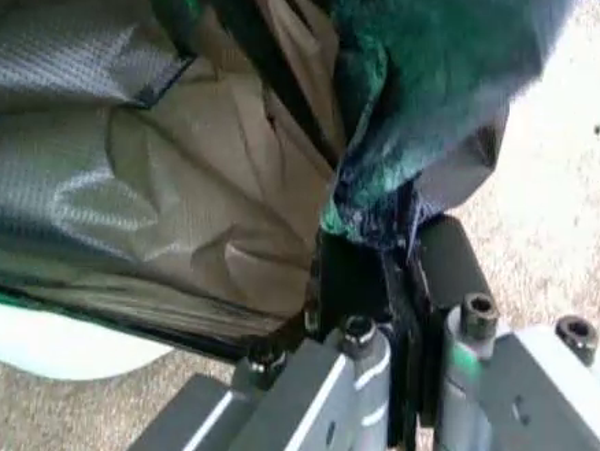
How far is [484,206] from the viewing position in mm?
371

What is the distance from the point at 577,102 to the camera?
16.51 inches

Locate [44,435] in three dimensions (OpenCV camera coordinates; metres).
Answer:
(-0.144, 0.088, 0.263)

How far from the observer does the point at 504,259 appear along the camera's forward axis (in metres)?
0.36

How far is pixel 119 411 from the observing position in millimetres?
271

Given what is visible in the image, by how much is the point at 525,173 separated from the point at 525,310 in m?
0.10

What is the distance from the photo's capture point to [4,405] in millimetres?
267

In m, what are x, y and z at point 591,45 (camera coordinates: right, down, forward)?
(0.308, -0.142, 0.444)

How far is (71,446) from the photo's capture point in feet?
0.86

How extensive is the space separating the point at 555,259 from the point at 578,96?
146mm

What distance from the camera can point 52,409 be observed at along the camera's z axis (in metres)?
0.27

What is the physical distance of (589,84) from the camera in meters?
0.43

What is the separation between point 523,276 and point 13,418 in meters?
0.36

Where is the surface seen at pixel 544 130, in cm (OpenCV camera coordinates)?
(23.1, -6.7, 40.4)

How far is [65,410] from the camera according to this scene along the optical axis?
268mm
